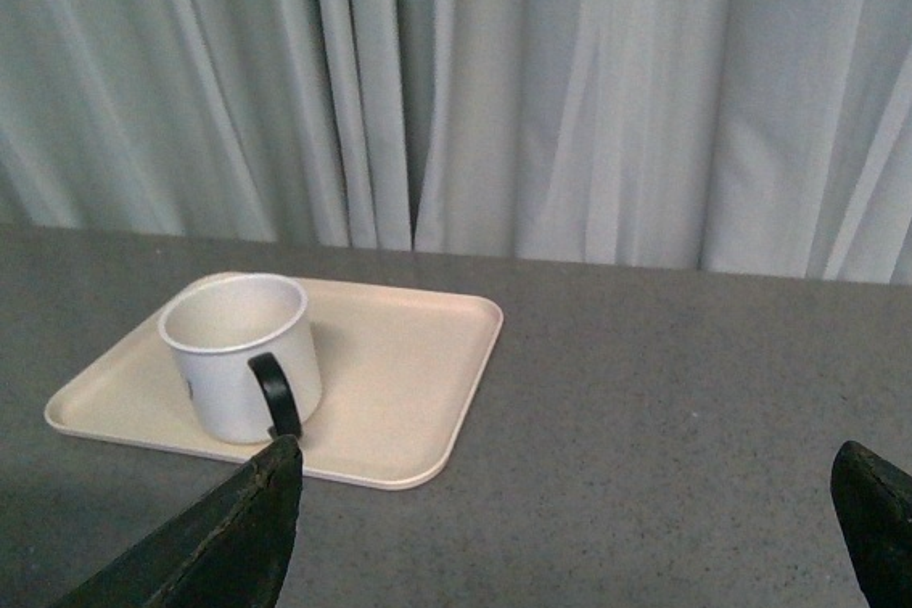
(1) Hey, is the mug seen at (237, 330) within 260mm of your fingertips right now?
a: No
b: Yes
Solution: a
